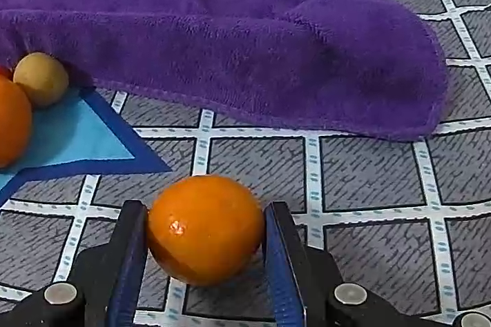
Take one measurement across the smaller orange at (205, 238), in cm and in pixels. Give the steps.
Real size ≈ 3.0 cm
Opposite edges: (200, 175), (210, 285)
Size in pixels = √((210 − 200)² + (285 − 175)²) = 110 px
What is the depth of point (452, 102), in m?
0.159
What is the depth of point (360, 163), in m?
0.149
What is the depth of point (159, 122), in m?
0.180
